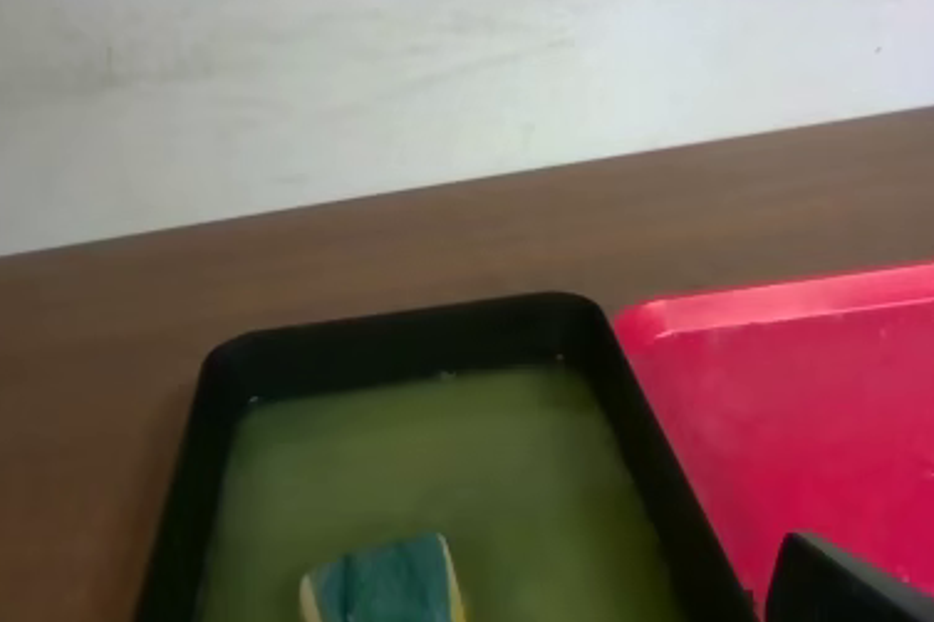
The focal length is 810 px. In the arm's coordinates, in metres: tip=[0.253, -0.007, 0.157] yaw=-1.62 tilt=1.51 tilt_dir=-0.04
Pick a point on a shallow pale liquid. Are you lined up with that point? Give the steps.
Shallow pale liquid: at (471, 457)
Going straight down, the gripper lands: below the picture
Gap right in the picture ≈ 0.016 m
Gap up in the picture ≈ 0.207 m
Picture right, in the arm's axes = (cos(yaw), sin(yaw)) = (cos(-1.62), sin(-1.62)) = (-0.049, -0.999)
Picture up, in the arm's axes = (-sin(yaw), cos(yaw)) = (0.999, -0.049)
Move = gap right × picture right + gap up × picture up = 0.016 × (-0.049, -0.999) + 0.207 × (0.999, -0.049) = (0.206, -0.026) m
Goal = tip + move = (0.253, -0.007) + (0.206, -0.026) = (0.459, -0.033) m
Length of the move = √(0.206² + (-0.026)²) = 0.208 m
Lined up (within 0.02 m)? 0.208 ≥ 0.02, so no
